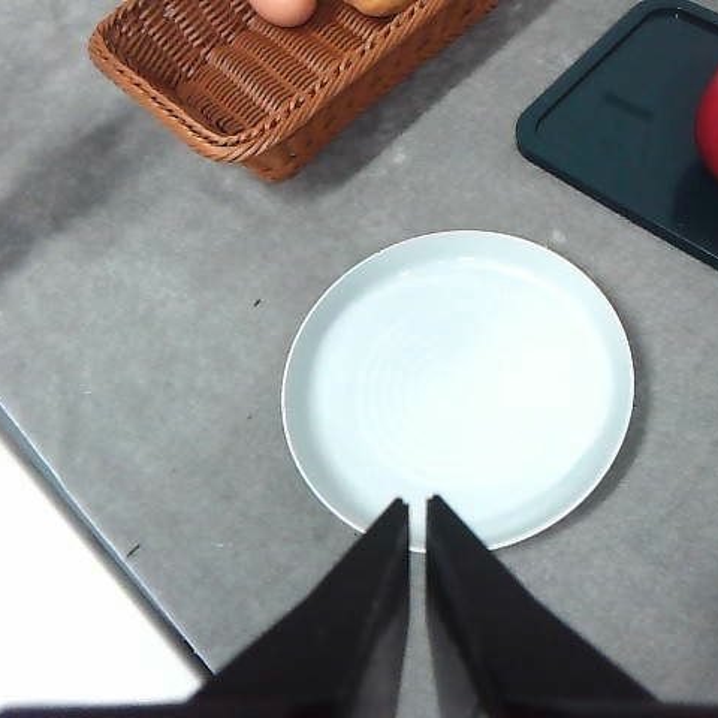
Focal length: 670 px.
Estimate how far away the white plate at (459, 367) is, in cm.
35.1
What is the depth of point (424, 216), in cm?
42.5
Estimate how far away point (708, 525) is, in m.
0.32
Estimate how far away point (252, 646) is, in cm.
7.6
